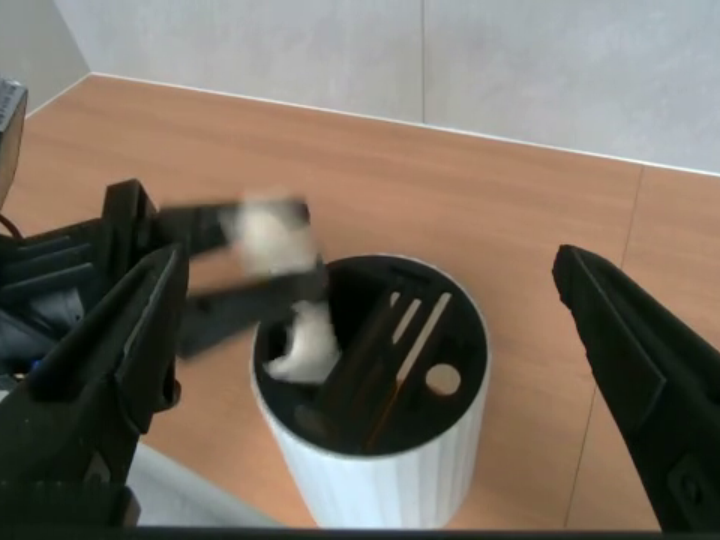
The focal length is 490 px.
The camera sees pixel x=384, y=192 at a depth of 742 millimetres.
The distance between the camera and pixel x=597, y=182 comes out to 670 millimetres.
Of pixel x=83, y=356 and pixel x=531, y=474, the more distant from the viewpoint is pixel x=531, y=474.
Pixel x=278, y=452 appears at a camera distance of 476 millimetres.
Measured from the camera, pixel x=458, y=72 is 699 millimetres away.
In camera coordinates, pixel x=533, y=284 has a depth of 584 millimetres.
Going straight from pixel x=531, y=474 to pixel x=458, y=72 covers 531 millimetres.
